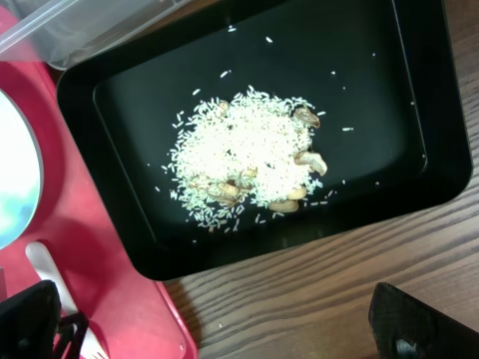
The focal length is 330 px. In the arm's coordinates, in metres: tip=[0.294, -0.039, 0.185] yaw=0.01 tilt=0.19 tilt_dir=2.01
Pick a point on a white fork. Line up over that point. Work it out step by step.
White fork: at (39, 255)
Spot straight below the gripper: (233, 165)
Error right in the image ≈ -0.191 m
Error up in the image ≈ -0.098 m
Image right, in the arm's axes = (cos(yaw), sin(yaw)) = (cos(0.01), sin(0.01)) = (1.000, 0.010)
Image up, in the arm's axes = (-sin(yaw), cos(yaw)) = (-0.010, 1.000)
Move = error right × image right + error up × image up = -0.191 × (1.000, 0.010) + (-0.098) × (-0.010, 1.000) = (-0.190, -0.100) m
New position = tip + move = (0.294, -0.039) + (-0.190, -0.100) = (0.104, -0.139) m
Distance to move = √((-0.190)² + (-0.100)²) = 0.215 m
Lined up to begin with (within 0.02 m)? 0.215 ≥ 0.02, so no
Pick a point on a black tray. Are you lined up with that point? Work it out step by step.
Black tray: at (375, 40)
Spot straight below the gripper: (233, 165)
Error right in the image ≈ 0.105 m
Error up in the image ≈ 0.099 m
Image right, in the arm's axes = (cos(yaw), sin(yaw)) = (cos(0.01), sin(0.01)) = (1.000, 0.010)
Image up, in the arm's axes = (-sin(yaw), cos(yaw)) = (-0.010, 1.000)
Move = error right × image right + error up × image up = 0.105 × (1.000, 0.010) + 0.099 × (-0.010, 1.000) = (0.104, 0.100) m
New position = tip + move = (0.294, -0.039) + (0.104, 0.100) = (0.398, 0.061) m
Distance to move = √(0.104² + 0.100²) = 0.144 m
Lined up (within 0.02 m)? 0.144 ≥ 0.02, so no
